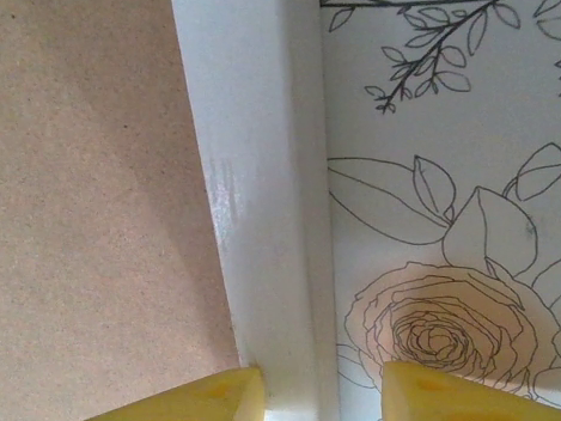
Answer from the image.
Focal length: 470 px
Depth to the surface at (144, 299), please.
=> Roughly 11.7 cm
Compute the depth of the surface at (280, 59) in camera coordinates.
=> Roughly 6.3 cm
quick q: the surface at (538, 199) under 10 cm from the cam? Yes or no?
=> Yes
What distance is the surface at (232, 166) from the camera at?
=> Roughly 7.3 cm
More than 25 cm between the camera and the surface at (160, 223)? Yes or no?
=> No
